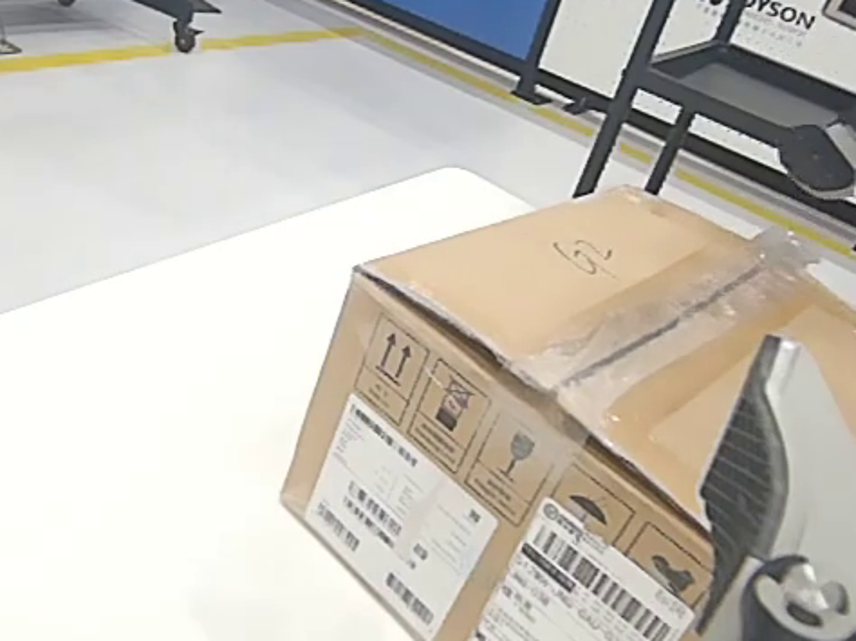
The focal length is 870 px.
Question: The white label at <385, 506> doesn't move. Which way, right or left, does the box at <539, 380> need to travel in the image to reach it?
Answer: Left

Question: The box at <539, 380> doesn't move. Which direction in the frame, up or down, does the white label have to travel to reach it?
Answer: Up

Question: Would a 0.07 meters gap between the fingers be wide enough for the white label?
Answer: No

